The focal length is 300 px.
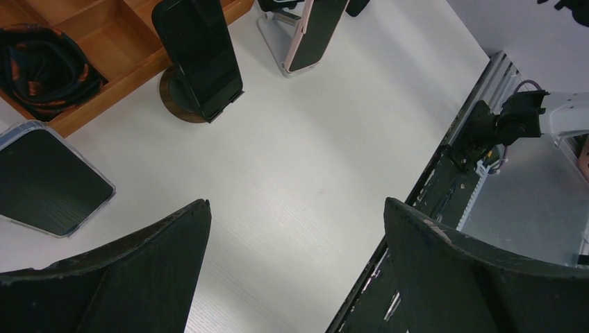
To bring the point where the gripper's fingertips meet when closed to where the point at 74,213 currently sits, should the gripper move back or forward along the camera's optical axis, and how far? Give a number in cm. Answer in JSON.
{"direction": "forward", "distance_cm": 16.5}

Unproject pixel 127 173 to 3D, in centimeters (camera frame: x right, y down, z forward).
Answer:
(-21.8, 0.8, 37.9)

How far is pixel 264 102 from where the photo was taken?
47.6 cm

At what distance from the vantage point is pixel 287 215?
0.459 m

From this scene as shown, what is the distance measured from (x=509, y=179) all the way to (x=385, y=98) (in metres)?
0.390

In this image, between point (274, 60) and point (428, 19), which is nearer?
point (274, 60)

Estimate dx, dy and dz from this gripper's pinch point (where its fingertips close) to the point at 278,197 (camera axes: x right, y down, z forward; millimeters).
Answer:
(-30, 27, 309)

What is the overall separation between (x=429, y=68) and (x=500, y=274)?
68.8cm

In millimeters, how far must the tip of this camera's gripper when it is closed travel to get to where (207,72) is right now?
255

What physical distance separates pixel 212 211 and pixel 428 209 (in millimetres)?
408

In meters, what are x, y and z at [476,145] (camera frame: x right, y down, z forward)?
(0.390, -0.049, 0.654)

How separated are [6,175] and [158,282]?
0.222 meters

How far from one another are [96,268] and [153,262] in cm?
2.2

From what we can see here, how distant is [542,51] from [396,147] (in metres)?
0.527

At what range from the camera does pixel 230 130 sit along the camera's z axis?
0.445 metres

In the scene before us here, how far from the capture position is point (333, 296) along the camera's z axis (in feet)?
1.540

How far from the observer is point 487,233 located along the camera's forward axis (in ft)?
2.110

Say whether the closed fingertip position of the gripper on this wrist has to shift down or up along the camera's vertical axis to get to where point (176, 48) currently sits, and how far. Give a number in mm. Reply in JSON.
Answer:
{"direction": "up", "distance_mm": 137}

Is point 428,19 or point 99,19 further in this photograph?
point 428,19

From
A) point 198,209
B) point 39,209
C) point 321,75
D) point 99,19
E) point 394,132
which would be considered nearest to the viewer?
point 198,209

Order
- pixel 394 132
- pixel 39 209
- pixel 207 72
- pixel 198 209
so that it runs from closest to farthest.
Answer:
pixel 198 209, pixel 39 209, pixel 207 72, pixel 394 132

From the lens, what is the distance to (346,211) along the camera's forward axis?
505mm

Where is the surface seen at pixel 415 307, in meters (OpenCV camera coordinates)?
(0.042, 0.051, 0.109)

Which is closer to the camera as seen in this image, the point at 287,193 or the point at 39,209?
the point at 39,209

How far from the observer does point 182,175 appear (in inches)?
15.98

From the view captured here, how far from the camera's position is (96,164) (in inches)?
14.42

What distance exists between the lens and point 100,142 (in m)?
0.372
